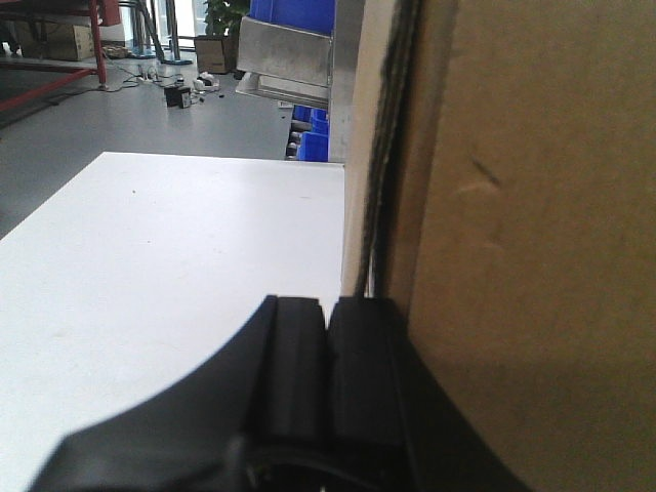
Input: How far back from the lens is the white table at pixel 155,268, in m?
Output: 0.487 m
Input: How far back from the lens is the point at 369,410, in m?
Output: 0.075 m
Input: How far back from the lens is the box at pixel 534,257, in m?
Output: 0.100 m
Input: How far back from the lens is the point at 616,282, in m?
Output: 0.100 m
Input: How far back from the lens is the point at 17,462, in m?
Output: 0.304 m
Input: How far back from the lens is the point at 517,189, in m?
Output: 0.095 m
